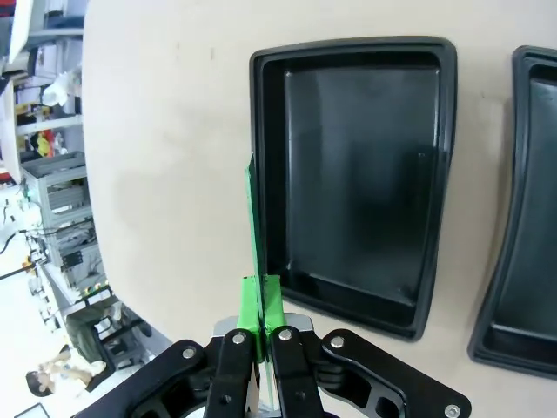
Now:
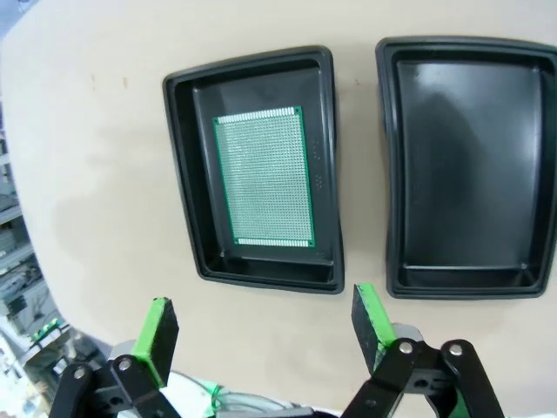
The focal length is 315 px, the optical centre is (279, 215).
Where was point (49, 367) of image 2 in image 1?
[90, 323]
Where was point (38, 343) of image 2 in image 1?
[86, 299]
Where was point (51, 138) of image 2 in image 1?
[124, 105]
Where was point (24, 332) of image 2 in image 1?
[75, 285]
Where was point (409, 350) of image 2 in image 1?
on the gripper
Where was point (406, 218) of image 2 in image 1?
[509, 268]
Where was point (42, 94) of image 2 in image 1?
[119, 58]
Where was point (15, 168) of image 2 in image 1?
[84, 130]
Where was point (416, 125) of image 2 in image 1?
[542, 159]
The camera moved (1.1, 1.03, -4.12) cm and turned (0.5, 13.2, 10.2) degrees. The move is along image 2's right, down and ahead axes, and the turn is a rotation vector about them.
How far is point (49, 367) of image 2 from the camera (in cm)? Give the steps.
Same point in image 1: (90, 323)
Lens distortion: too large to triangulate
Depth by eye ≈ 170.7 cm
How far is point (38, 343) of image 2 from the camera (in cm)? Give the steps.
Same point in image 1: (86, 299)
Lens distortion: too large to triangulate
Depth by eye ≈ 161.4 cm
